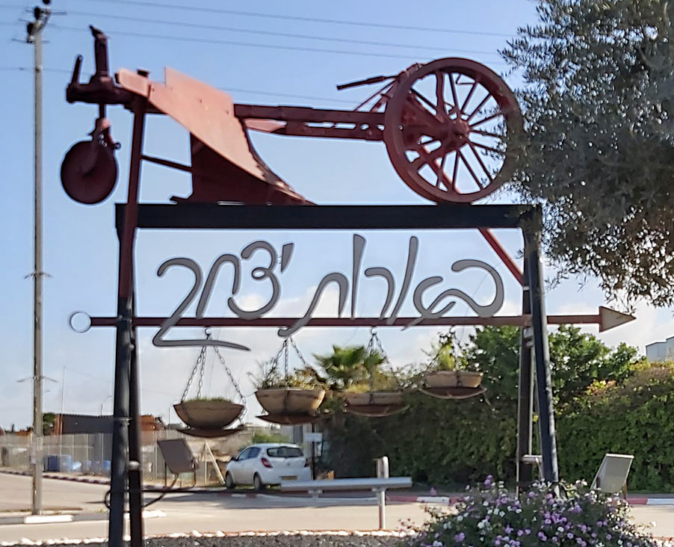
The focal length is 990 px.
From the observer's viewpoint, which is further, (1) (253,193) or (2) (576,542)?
(1) (253,193)

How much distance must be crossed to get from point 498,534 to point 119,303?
127 inches

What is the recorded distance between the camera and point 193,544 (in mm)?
9771

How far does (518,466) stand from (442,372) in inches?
40.8

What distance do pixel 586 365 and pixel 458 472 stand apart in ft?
11.6

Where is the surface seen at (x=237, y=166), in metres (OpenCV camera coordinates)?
(-0.80, -0.85, 7.87)

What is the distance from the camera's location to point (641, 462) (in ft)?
62.4

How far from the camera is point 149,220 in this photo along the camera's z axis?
7.37 m

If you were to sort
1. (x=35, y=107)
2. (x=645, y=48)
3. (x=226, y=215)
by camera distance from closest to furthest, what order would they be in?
(x=645, y=48), (x=226, y=215), (x=35, y=107)

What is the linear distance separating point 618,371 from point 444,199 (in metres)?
14.3

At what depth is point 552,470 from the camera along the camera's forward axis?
23.2 feet

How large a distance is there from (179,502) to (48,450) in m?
14.5

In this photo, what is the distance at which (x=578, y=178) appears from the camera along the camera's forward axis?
18.2 feet

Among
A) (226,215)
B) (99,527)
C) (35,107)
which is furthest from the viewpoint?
(35,107)

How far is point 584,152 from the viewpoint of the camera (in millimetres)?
5458

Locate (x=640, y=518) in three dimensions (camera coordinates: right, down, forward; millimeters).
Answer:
(4311, 3473, 14071)

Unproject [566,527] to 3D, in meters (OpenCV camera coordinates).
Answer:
(1.33, 1.47, 5.75)

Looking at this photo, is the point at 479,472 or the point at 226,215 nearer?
the point at 226,215

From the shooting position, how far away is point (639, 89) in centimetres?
539

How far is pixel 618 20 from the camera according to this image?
226 inches

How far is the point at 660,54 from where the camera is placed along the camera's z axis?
5.22 m

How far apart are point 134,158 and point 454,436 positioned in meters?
14.6
